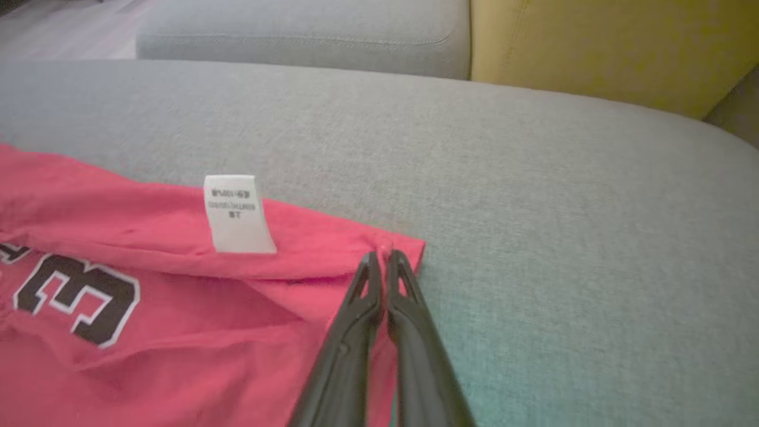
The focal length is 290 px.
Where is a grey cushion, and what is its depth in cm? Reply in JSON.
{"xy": [388, 36], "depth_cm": 40.5}
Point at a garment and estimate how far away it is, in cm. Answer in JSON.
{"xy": [162, 331], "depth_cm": 13.9}
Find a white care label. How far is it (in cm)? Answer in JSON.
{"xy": [235, 241], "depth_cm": 12.5}
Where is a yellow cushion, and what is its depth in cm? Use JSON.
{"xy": [660, 54], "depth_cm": 29.9}
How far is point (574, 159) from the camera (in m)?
0.216
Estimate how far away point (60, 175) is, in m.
0.177
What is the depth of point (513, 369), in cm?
13.8
